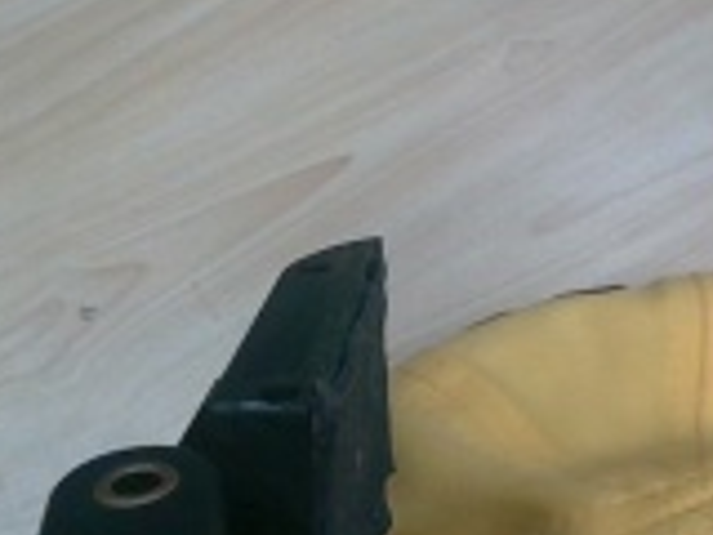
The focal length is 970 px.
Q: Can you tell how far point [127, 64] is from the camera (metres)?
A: 0.336 m
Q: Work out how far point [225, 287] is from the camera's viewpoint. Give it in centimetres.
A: 29.9 cm
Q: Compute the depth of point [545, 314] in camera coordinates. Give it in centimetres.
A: 18.6 cm
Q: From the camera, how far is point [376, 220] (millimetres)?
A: 307 mm
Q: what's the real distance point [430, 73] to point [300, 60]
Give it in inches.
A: 1.7 in
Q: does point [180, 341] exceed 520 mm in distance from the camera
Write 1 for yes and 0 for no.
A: 0
